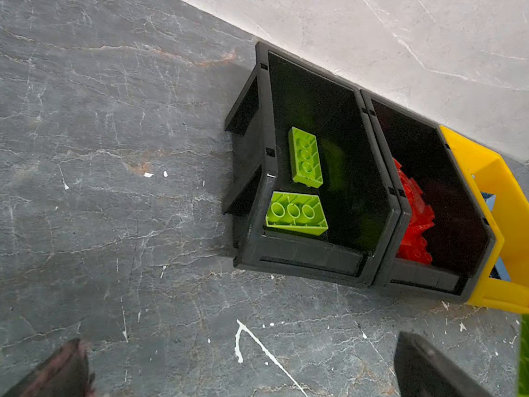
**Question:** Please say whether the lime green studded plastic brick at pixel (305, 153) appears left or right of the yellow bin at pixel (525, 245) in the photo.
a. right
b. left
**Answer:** b

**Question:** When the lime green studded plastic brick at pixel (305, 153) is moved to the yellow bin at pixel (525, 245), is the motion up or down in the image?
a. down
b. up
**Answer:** a

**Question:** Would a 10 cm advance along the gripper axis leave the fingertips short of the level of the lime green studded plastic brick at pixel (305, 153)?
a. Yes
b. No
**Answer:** a

